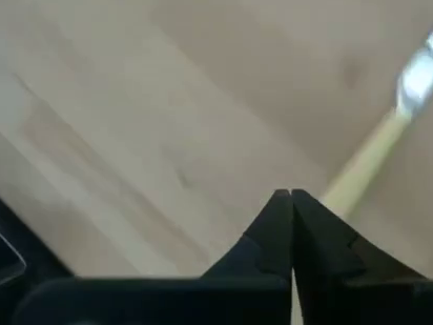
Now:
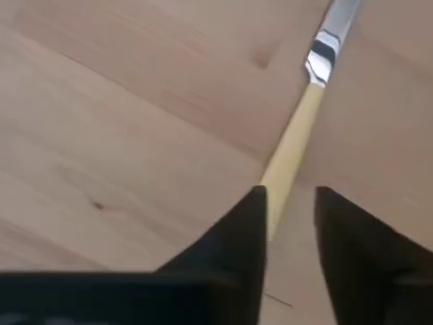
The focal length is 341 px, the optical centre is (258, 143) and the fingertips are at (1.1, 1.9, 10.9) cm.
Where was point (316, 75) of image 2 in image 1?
[405, 100]
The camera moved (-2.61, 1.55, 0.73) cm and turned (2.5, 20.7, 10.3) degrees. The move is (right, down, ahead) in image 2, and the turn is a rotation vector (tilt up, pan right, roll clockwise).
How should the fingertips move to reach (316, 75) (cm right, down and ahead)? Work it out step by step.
Match in image 1: (405, 100)
Lens distortion: small
Corrected for the turn = (405, 100) rotated by (-2.5, -20.7, -10.3) degrees = (266, 105)
Disparity in x = 266 - 316 = -50 px
Pixels from centre = 266 - 258 = 8 px
Depth = (focal length * move right - pixels from centre * move ahead) / disparity = (341 * (-2.61) - 8 * 0.73) / (-50) = (-890.01 - 5.84) / (-50) = -895.85 / (-50) = 17.9 cm
Right of the camera = (x - centre x) * depth / focal length = (316 - 258) * 17.9 / 341 = 3.0 cm
Down from the camera = (y - centre y) * depth / focal length = (75 - 143) * 17.9 / 341 = -3.6 cm
From the fingertips = (right, down, depth) - fingertips = (3.0, -3.6, 17.9) - (1.1, 1.9, 10.9) = (1.9, -5.5, 7.0) cm
Would the fingertips close on that exact spot? no
